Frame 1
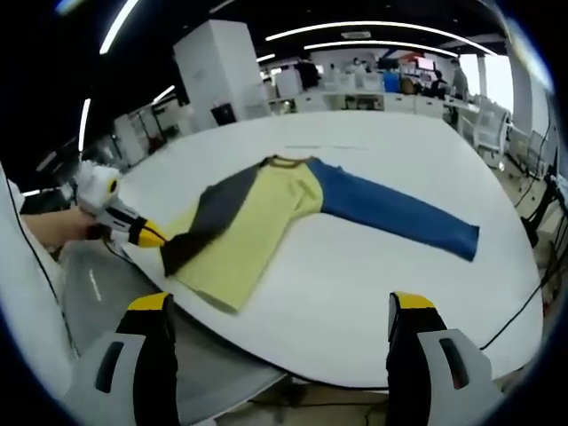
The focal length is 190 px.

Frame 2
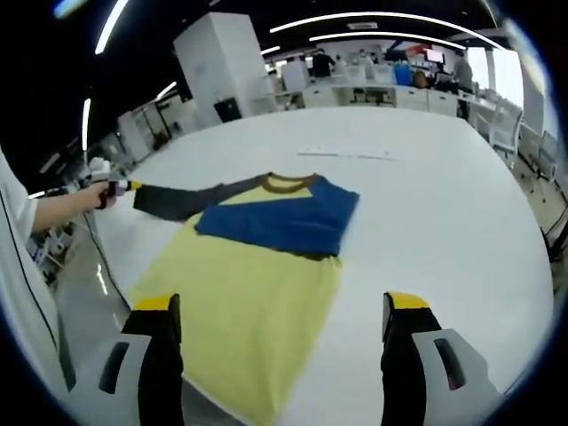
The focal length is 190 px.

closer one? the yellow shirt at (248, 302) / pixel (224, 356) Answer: pixel (224, 356)
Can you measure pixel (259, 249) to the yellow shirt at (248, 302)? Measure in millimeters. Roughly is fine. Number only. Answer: 91
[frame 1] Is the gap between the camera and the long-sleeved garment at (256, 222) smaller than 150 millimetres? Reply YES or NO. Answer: NO.
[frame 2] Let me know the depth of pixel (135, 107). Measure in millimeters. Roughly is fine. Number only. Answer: 3877
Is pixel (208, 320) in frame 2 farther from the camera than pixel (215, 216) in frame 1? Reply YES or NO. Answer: NO.
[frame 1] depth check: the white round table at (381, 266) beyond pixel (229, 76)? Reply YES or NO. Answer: NO.
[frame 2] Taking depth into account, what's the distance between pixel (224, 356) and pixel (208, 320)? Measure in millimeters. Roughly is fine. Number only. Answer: 61
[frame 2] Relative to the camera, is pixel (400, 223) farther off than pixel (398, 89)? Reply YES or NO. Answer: NO.
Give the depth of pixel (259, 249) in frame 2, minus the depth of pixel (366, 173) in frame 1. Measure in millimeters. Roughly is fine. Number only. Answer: -104
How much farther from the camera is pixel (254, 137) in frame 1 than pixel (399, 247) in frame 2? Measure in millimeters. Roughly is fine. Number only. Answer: 629
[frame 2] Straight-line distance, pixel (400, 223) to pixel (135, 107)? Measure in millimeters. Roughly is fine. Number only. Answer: 6848
